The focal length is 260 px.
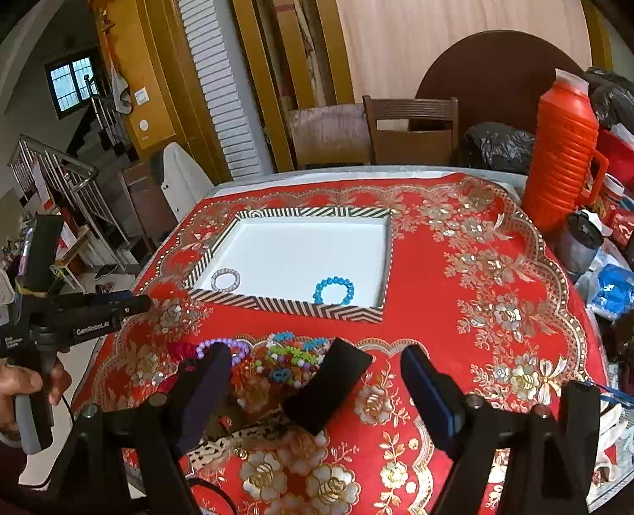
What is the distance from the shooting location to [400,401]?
0.25 m

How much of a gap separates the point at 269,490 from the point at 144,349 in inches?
12.28

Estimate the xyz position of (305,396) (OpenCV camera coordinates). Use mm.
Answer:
(-12, 148, 251)

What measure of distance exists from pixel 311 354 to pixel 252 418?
0.11 m

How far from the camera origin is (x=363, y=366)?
0.27 metres

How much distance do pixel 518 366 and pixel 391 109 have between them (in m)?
0.97

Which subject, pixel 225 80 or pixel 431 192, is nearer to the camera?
pixel 431 192

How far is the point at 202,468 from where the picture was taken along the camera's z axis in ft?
0.68

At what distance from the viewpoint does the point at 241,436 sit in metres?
0.22

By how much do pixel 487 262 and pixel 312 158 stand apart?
944mm

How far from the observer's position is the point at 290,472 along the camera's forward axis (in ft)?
0.67

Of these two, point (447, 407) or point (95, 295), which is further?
point (95, 295)

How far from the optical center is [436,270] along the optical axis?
382 millimetres

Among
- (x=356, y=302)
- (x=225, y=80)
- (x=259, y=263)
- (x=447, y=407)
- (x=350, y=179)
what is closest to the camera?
(x=447, y=407)

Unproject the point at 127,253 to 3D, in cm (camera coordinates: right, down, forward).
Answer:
(-174.5, -7.7, 194.4)

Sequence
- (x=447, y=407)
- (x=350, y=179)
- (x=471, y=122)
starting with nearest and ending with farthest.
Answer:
1. (x=447, y=407)
2. (x=350, y=179)
3. (x=471, y=122)

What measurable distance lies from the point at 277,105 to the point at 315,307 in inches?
41.72

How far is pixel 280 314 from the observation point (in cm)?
37.2

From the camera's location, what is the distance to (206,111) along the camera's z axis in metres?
1.08

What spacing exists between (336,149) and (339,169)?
1.375 ft

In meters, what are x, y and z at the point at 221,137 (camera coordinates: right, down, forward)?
(-0.489, -0.628, 1.180)

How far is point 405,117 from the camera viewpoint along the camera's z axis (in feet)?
2.93

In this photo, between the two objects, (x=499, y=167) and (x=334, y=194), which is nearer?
(x=334, y=194)
